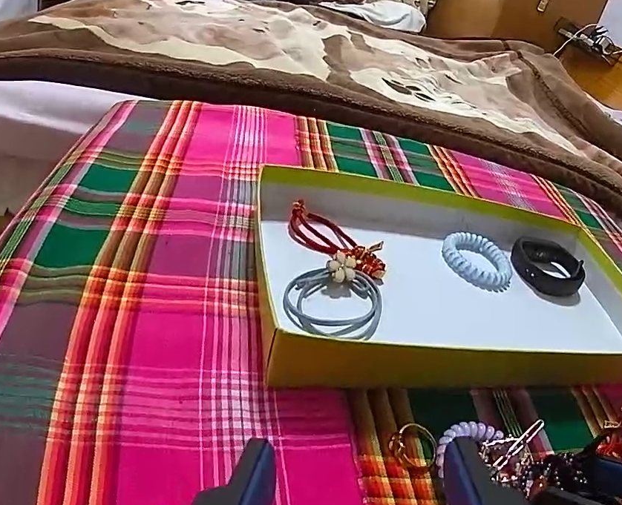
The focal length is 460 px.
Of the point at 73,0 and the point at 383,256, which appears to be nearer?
the point at 383,256

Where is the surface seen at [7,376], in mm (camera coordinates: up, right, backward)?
(-46, -132, -160)

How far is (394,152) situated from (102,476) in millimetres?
387

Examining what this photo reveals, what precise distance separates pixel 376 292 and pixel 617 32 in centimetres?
223.5

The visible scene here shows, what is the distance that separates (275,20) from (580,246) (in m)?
1.224

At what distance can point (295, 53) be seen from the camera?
0.993m

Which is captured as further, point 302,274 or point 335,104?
point 335,104

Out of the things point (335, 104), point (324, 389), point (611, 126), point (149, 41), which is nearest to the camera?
point (324, 389)

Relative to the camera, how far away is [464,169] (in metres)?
0.460

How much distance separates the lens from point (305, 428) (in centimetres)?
17.8

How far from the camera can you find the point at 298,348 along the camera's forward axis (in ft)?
0.579

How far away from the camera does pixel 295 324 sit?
0.222 meters

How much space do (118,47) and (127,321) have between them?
26.59 inches

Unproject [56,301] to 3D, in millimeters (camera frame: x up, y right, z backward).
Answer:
(-19, -126, -199)

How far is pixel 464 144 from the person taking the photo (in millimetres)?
616

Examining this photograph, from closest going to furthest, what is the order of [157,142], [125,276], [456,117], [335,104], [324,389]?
[324,389]
[125,276]
[157,142]
[335,104]
[456,117]

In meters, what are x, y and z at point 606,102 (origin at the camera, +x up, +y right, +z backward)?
(0.700, 1.216, -1.578)

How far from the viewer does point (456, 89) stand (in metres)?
1.176

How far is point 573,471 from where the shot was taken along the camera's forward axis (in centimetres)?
16.4

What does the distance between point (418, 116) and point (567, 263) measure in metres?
0.351

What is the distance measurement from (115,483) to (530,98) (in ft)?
5.359

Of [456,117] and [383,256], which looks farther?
[456,117]

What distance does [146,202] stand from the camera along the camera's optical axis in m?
0.284
